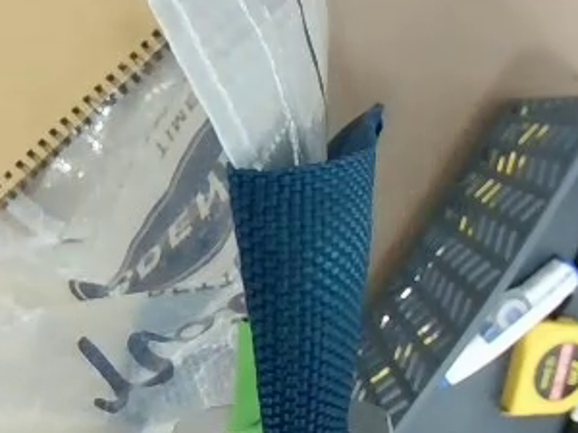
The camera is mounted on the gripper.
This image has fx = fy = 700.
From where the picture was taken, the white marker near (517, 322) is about 15.0 inches away.
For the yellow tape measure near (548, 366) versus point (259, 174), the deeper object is the yellow tape measure near (548, 366).
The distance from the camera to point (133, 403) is 15.1 inches.
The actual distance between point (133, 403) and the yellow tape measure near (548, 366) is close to 9.6 inches.
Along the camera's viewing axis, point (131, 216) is 14.5 inches out.
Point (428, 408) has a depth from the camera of 16.5 inches.
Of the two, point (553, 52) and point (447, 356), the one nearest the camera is point (447, 356).
